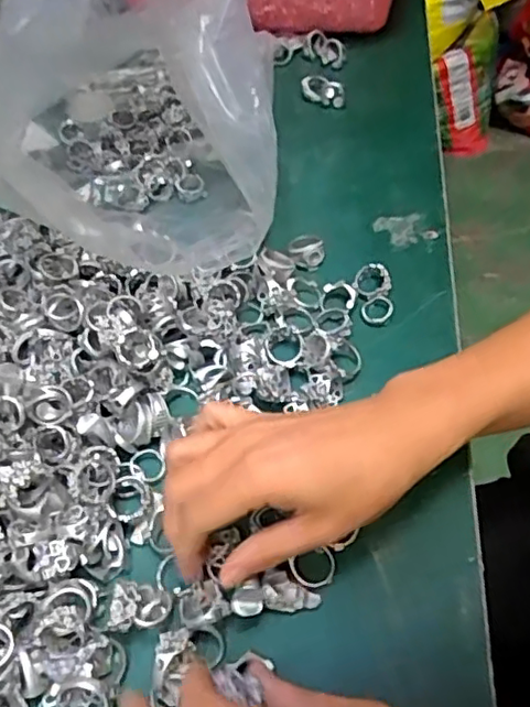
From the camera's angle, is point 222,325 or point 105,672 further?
point 222,325

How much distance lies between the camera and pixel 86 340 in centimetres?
39.3

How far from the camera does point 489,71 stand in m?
1.664

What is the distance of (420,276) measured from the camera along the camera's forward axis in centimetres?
45.0

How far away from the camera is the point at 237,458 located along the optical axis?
0.287 meters

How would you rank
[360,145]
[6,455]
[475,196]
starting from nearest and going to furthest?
[6,455] → [360,145] → [475,196]

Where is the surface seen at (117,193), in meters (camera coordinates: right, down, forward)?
(-0.113, -0.122, 0.523)

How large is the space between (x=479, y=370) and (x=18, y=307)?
27.9 cm

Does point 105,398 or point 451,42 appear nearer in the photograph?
point 105,398

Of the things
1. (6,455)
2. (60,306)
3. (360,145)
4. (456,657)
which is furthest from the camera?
(360,145)

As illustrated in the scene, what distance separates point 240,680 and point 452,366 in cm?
17.4

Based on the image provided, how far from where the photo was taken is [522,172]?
1617 millimetres

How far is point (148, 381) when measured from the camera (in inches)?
15.61

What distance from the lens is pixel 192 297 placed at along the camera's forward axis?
1.460 ft

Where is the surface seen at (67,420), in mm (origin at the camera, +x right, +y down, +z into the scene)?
(-107, 37, 367)

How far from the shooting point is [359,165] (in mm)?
544

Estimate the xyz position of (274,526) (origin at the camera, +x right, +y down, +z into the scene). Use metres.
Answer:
(0.005, 0.079, 0.294)

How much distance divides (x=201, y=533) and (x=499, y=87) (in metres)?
1.696

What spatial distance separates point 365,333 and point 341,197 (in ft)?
0.481

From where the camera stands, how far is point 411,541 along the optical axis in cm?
33.2

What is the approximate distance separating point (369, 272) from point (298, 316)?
6.0 cm

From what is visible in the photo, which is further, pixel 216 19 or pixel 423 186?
pixel 423 186

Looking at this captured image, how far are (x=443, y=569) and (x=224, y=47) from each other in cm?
33.6
